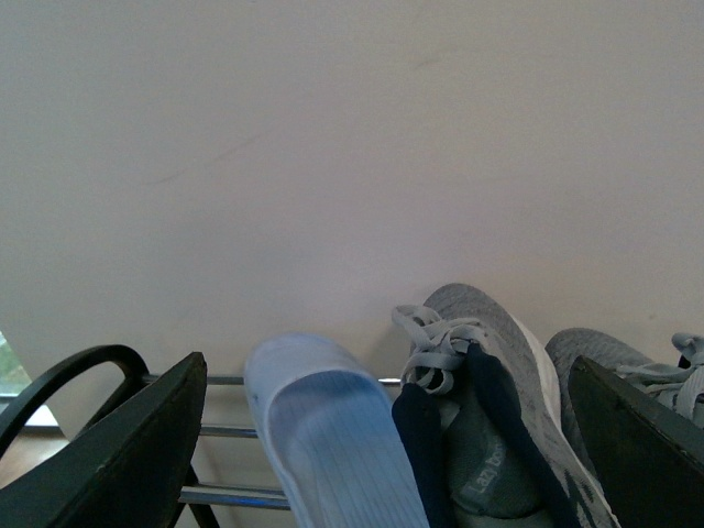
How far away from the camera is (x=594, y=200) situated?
333 millimetres

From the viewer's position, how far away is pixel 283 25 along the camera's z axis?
0.31 meters

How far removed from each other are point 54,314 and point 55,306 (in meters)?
0.01

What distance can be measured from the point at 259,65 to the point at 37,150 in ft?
0.71

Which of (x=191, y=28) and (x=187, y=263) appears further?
(x=187, y=263)

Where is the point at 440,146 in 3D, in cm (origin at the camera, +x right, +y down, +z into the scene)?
(6.6, -9.2, 32.9)

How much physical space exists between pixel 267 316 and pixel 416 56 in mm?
258

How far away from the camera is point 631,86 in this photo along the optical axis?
296mm

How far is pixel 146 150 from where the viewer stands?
0.36 metres

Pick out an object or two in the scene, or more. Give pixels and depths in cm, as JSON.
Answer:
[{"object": "sneaker", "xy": [484, 407], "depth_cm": 17.8}, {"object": "racked slipper", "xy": [330, 440], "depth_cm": 30.8}]

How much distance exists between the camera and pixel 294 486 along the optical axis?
26.3 centimetres

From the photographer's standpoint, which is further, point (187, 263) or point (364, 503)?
point (187, 263)

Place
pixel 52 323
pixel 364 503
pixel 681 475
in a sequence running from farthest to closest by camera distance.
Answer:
pixel 52 323 > pixel 364 503 > pixel 681 475

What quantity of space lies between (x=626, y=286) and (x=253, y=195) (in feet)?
1.05

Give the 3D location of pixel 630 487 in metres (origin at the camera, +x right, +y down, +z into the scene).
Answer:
(0.052, 0.041, 0.081)

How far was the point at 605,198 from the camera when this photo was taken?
331mm

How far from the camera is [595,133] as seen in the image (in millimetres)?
312

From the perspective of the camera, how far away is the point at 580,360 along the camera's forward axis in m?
0.10
